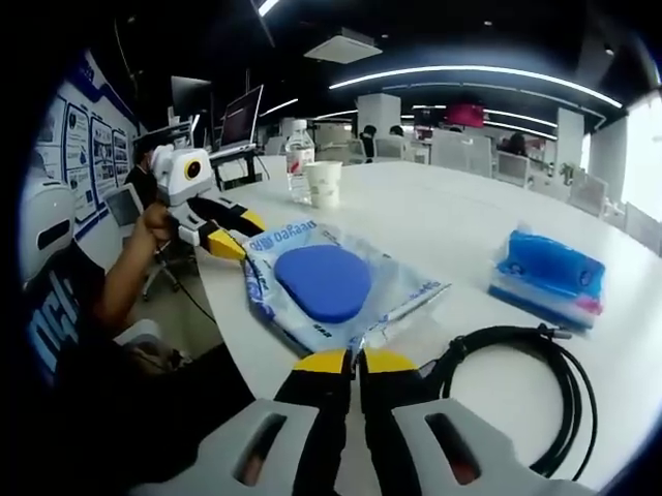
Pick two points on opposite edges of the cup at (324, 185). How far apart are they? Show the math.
True size ≈ 5.6 cm
Opposite edges: (309, 185), (339, 185)
Size in pixels = 339 − 309 = 30 px
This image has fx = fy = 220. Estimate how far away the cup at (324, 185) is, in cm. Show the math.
Depth = focal length × true size ÷ size in pixels = 220 × 5.6 ÷ 30 = 41.1 cm
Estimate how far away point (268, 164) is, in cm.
198.3
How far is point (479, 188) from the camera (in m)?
0.633
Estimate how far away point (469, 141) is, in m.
1.301
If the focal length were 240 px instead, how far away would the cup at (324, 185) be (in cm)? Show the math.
Depth = focal length × true size ÷ size in pixels = 240 × 5.6 ÷ 30 = 44.8 cm
